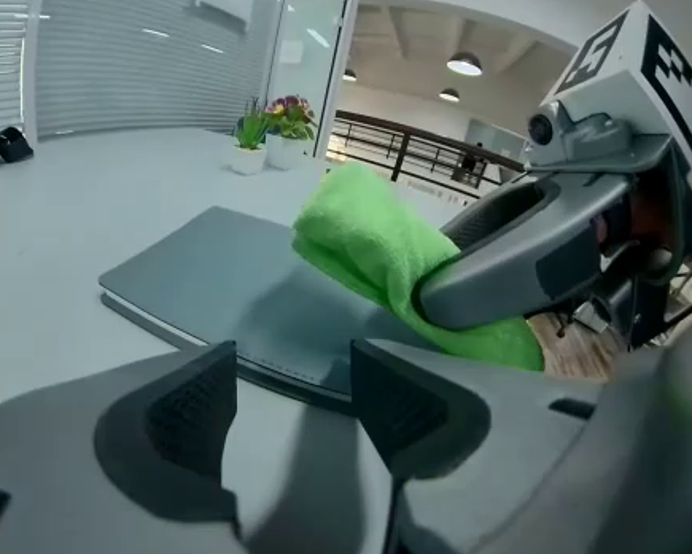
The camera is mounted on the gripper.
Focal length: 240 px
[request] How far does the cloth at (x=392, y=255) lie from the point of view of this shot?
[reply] 9.5 centimeters.
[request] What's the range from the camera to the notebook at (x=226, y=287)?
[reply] 13.6 centimeters.
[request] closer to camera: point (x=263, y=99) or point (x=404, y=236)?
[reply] Point (x=404, y=236).
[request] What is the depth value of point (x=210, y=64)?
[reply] 60.0 centimeters.
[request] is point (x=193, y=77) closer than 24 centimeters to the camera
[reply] No.
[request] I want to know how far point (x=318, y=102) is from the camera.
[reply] 165.6 centimeters.
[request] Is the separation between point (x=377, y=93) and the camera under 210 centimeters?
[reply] No.
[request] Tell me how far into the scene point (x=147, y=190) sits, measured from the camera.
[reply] 22.1 centimeters.
